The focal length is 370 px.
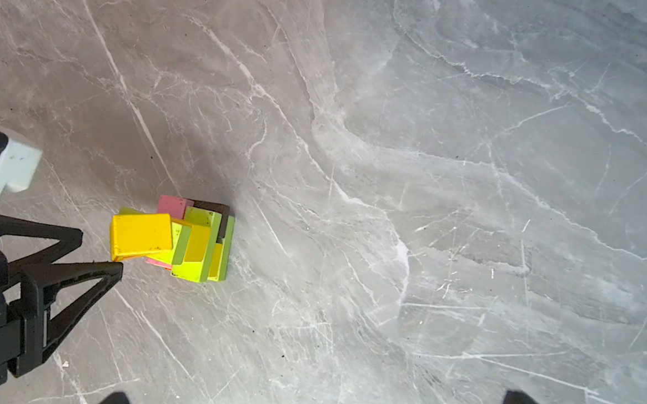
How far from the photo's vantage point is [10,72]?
0.472m

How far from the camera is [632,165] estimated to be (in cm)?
31.1

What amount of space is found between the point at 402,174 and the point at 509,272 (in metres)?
0.119

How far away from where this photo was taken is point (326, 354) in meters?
0.339

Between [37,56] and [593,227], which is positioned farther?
[37,56]

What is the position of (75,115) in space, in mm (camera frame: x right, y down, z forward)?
(-296, -97, 439)

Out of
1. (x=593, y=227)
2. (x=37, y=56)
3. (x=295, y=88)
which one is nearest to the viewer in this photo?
(x=593, y=227)

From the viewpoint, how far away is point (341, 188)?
359 mm

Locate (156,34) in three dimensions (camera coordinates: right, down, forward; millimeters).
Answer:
(-195, -183, 432)

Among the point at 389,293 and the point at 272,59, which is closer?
the point at 389,293

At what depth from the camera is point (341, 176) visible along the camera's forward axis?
14.19 inches

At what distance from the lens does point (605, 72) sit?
0.325 metres

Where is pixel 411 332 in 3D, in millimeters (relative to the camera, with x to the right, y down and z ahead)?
(76, 106, 327)

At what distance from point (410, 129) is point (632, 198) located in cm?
18.5

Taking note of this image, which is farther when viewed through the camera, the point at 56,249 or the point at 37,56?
the point at 37,56

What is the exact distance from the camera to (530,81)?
337 millimetres

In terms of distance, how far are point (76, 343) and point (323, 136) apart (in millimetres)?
332

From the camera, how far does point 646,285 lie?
29.7 cm

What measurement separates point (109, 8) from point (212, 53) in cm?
16.0

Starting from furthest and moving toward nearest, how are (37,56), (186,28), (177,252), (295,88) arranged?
1. (37,56)
2. (186,28)
3. (295,88)
4. (177,252)

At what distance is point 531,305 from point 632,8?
0.258 metres

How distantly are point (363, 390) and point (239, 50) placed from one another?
343mm

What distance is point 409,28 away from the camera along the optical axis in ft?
1.208
